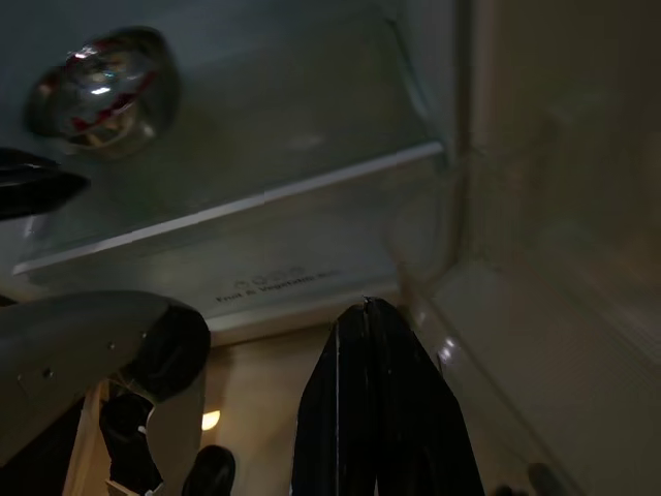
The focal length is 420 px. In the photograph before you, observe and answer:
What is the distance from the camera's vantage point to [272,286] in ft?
1.58

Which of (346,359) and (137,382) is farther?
(137,382)

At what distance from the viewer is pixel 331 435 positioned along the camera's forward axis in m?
0.07

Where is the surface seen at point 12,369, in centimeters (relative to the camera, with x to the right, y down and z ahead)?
(-19.2, 7.6, 24.9)

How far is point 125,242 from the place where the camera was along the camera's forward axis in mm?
383

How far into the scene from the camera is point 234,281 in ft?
1.53

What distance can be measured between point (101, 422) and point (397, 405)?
0.39m

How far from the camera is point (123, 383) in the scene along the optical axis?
357mm

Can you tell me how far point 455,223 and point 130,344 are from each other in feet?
0.99

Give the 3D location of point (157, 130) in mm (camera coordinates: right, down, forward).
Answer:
(-177, -116, 424)

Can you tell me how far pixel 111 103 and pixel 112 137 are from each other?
0.03 metres

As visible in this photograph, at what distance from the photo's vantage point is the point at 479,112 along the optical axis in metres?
0.27

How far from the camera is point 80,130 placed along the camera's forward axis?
15.63 inches

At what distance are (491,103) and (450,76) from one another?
0.03 metres

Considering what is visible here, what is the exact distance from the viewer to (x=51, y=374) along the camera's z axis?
276mm

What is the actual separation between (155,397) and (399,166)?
298mm

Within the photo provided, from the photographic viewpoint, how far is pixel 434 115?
0.33m

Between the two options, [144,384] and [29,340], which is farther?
[144,384]

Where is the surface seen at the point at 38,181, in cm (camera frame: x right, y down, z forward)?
(-17.2, -3.7, 24.4)

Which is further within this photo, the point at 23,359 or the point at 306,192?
the point at 306,192

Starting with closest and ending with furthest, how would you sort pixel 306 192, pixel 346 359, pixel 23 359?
pixel 346 359
pixel 23 359
pixel 306 192

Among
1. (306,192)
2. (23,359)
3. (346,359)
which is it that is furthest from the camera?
(306,192)

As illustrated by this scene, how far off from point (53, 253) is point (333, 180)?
274mm
